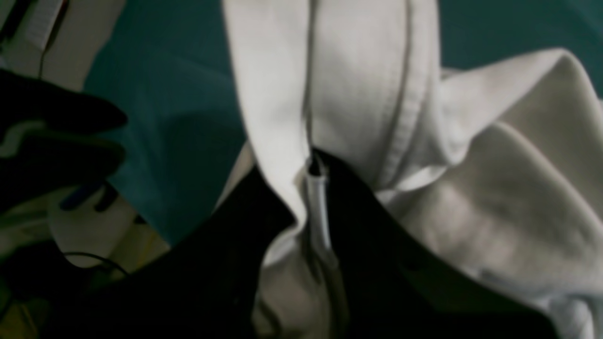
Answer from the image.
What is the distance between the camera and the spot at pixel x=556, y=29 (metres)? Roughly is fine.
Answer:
0.15 metres
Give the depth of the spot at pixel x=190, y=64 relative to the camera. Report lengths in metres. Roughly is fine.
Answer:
0.28 metres
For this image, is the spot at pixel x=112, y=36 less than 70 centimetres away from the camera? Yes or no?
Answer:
yes
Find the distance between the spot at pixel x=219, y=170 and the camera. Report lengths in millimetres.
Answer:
232 millimetres
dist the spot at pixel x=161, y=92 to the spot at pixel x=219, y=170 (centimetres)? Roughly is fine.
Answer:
14 centimetres
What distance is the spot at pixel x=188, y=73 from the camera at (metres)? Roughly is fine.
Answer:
0.28 metres
